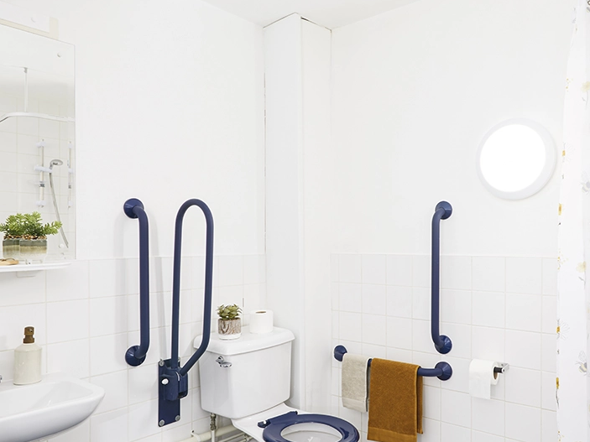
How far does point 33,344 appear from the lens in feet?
6.15

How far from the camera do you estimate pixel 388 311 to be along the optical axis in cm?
241

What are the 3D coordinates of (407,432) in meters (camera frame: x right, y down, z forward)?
(0.50, 0.93, 2.18)

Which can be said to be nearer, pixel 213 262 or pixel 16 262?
pixel 16 262

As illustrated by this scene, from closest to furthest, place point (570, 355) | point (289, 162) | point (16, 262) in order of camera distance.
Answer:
point (570, 355), point (16, 262), point (289, 162)

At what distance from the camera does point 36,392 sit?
183 centimetres

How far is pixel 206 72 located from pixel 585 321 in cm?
194

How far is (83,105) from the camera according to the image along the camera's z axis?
2114mm

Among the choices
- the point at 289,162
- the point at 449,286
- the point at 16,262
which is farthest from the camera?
the point at 289,162

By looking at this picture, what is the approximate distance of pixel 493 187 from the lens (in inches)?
80.7

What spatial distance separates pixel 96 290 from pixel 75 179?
0.43 m

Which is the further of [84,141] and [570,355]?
[84,141]

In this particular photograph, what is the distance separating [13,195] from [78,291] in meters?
0.42

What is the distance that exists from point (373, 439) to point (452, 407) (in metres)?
0.40

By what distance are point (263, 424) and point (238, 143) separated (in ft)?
4.42

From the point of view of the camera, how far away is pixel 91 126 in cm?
213

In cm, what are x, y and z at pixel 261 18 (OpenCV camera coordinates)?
(-15, -102, 268)

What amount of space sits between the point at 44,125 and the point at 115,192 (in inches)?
13.8

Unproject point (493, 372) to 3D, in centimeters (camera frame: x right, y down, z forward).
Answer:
(80, 61, 196)

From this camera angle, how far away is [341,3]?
246cm

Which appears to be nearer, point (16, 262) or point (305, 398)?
point (16, 262)

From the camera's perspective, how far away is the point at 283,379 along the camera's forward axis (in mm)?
2463

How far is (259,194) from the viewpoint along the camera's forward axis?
2720 millimetres
